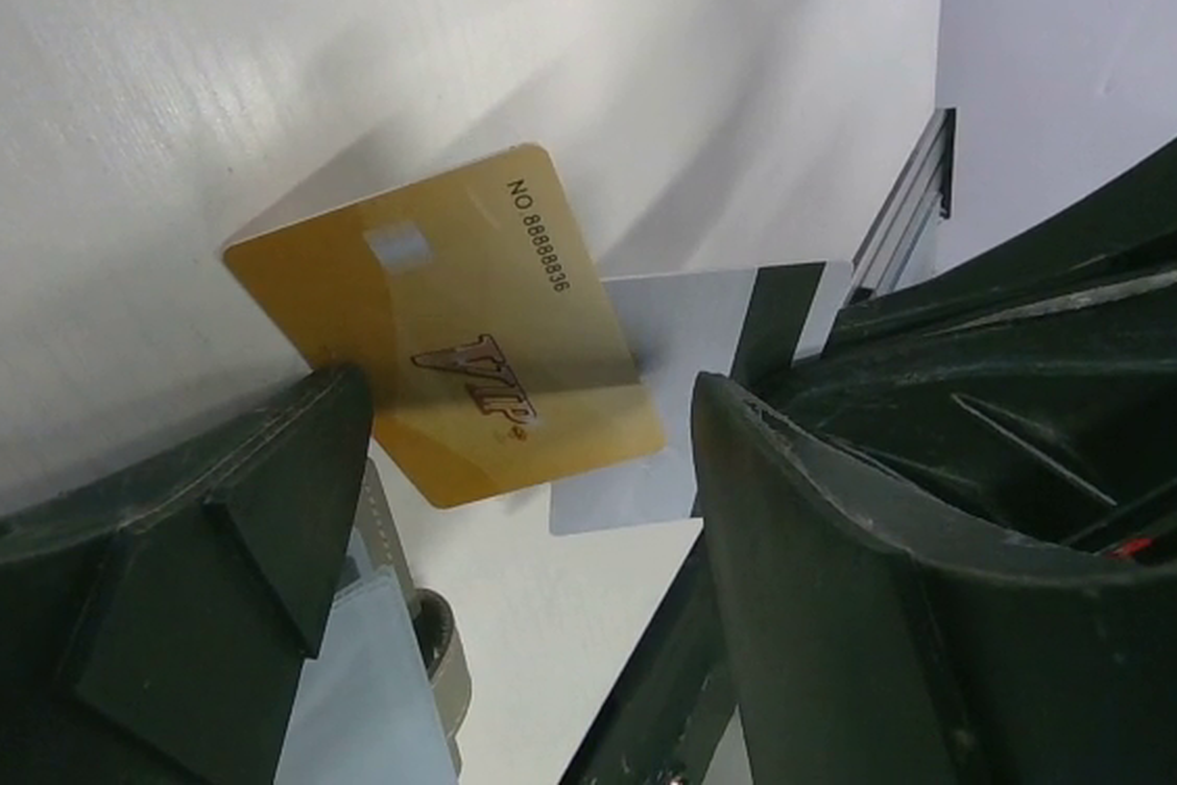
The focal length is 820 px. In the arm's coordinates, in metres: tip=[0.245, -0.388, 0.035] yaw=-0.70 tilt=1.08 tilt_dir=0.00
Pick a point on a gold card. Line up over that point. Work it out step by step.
Gold card: pixel (462, 330)
Spot straight below the gripper: (518, 380)
Gap right in the image ≈ -0.010 m
Gap up in the image ≈ 0.011 m
Image right, in the arm's axes = (cos(yaw), sin(yaw)) = (cos(-0.70), sin(-0.70)) = (0.765, -0.644)
Image up, in the arm's axes = (-sin(yaw), cos(yaw)) = (0.644, 0.765)
Move = gap right * image right + gap up * image up = -0.010 * (0.765, -0.644) + 0.011 * (0.644, 0.765) = (-0.001, 0.015) m
New position = tip + move = (0.245, -0.388) + (-0.001, 0.015) = (0.244, -0.373) m
Length of the move = sqrt((-0.001)^2 + 0.015^2) = 0.015 m
Lined up before moving (within 0.02 m)? 0.015 < 0.02, so yes
